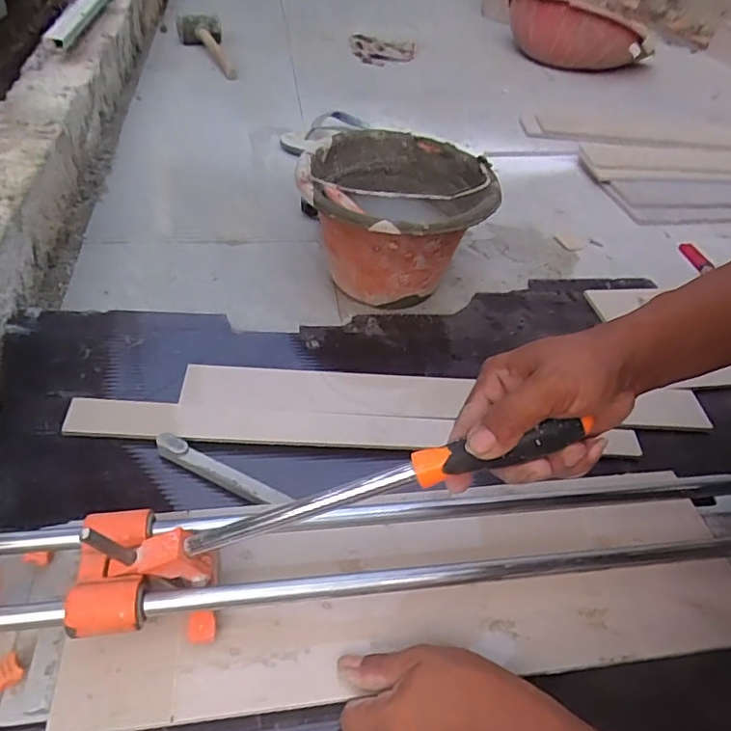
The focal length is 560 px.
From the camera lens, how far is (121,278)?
2.483 ft

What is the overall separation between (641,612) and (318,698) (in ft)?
0.882

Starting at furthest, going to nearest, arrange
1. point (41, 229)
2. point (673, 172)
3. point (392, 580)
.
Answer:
point (673, 172), point (41, 229), point (392, 580)

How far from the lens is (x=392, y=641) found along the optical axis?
431 mm

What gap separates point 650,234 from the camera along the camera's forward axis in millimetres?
1012

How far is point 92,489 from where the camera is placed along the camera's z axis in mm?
521

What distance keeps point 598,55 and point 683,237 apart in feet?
2.897

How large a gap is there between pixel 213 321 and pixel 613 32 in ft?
5.089

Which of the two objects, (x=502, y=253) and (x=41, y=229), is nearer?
(x=41, y=229)

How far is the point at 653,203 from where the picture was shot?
1075 millimetres

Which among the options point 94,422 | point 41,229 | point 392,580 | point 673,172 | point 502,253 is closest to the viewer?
point 392,580

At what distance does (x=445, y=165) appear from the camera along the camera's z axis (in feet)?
2.580

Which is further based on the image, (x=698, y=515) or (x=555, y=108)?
(x=555, y=108)

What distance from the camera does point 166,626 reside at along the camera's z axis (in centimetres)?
41.6

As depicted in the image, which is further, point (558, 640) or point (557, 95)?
point (557, 95)

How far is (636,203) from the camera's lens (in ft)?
3.526

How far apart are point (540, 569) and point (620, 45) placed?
1719 millimetres

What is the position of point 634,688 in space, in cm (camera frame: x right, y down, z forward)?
(22.1, 26.6, 46.3)

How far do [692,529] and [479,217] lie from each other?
395 millimetres

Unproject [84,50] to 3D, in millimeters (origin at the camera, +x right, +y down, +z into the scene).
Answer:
(-512, -573, 1024)

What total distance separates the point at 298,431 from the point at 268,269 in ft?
1.045

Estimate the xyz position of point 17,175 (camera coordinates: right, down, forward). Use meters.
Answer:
(-0.428, -0.233, 0.692)

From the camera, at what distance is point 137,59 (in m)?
1.246
